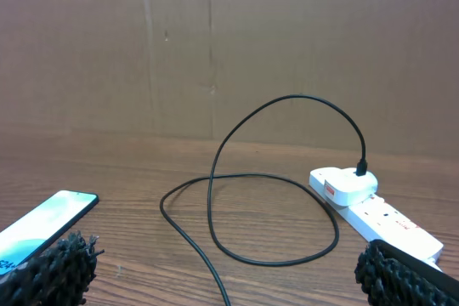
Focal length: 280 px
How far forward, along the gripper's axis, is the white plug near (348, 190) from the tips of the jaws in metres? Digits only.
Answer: 0.244
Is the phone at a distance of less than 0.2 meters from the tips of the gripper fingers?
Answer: No.
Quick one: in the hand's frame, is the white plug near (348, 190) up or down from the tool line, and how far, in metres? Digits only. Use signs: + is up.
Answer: -0.130
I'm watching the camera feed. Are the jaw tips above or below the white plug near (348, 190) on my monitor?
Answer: Below.
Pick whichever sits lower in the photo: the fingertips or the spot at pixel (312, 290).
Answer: The spot at pixel (312, 290).
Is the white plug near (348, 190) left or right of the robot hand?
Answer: right
